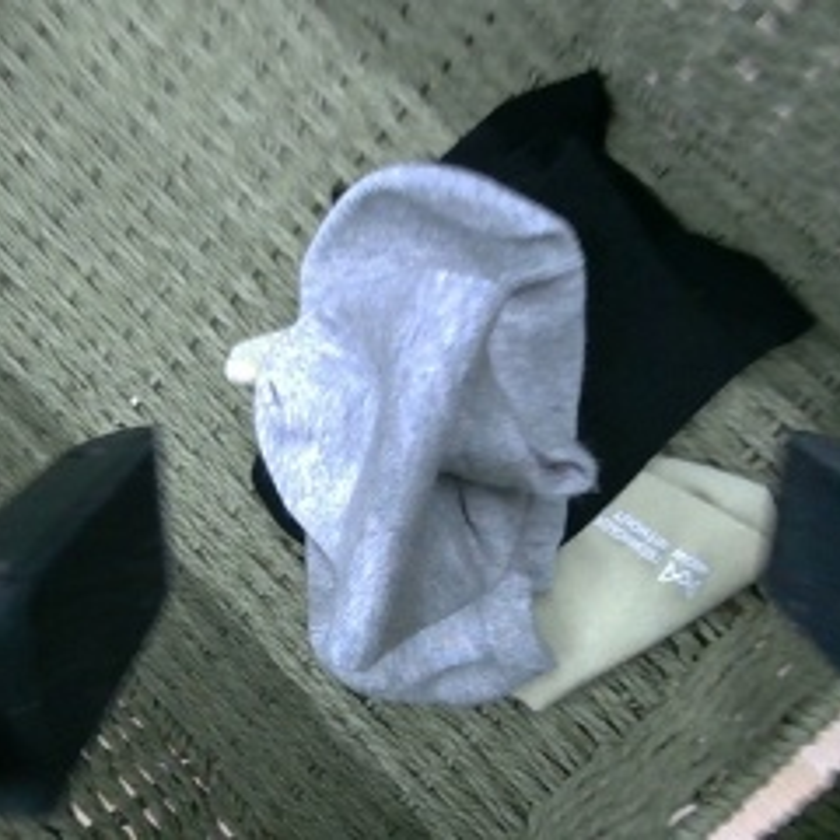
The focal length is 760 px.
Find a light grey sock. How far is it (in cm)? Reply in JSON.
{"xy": [418, 383], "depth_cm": 14.0}
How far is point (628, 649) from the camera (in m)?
0.212
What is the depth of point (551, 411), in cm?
20.3
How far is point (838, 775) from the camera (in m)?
0.126
